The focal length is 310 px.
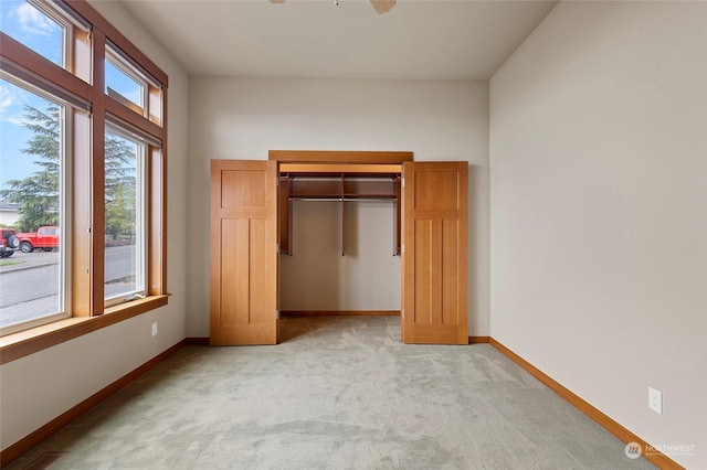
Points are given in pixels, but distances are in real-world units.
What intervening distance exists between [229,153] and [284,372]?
2559 millimetres

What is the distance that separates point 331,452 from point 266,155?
122 inches

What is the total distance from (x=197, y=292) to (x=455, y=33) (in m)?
3.90

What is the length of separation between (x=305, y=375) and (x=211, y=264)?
5.66 ft

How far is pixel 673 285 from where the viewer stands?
1676 mm

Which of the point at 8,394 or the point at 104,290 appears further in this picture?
the point at 104,290

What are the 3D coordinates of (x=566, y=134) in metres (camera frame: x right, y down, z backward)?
(1.70, -0.81, -2.49)

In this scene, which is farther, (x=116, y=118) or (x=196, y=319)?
(x=196, y=319)

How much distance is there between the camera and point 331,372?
2918 millimetres

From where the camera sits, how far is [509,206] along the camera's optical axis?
334 cm

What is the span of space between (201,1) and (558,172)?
3258 millimetres

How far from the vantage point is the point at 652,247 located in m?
1.78

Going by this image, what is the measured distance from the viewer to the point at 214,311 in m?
3.62

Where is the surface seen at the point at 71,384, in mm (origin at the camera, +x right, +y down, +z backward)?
(-1907, 1011, -2102)

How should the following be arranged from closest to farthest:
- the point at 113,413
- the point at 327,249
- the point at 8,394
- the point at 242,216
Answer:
the point at 8,394
the point at 113,413
the point at 242,216
the point at 327,249

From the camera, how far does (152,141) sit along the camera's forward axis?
10.0 feet

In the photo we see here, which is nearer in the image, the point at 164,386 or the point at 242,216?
the point at 164,386

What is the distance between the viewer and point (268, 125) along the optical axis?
376 centimetres

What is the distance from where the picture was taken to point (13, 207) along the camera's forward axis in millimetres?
1880

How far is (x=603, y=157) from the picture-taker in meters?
2.13

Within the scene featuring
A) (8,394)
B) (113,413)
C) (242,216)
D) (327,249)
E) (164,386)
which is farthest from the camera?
(327,249)

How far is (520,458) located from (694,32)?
2.44m

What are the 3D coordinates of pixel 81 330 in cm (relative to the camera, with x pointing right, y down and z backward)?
(-187, 66, -213)
